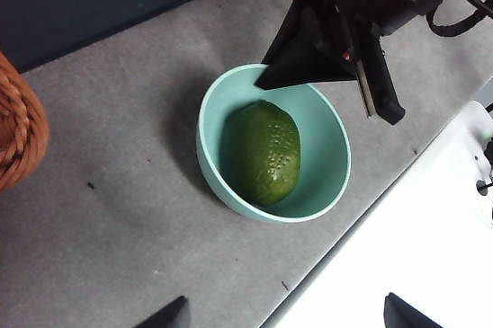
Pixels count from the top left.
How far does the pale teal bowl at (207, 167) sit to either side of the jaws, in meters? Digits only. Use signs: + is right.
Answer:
-0.054
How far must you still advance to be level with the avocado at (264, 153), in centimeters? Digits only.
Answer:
16.9
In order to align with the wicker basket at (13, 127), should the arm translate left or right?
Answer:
left
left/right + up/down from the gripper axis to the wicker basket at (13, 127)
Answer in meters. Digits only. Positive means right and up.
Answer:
(-0.141, 0.037)
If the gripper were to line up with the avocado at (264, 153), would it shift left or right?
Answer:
left
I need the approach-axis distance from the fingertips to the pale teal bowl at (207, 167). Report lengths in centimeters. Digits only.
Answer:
15.3
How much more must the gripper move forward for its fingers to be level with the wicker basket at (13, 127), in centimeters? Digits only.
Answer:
10.5
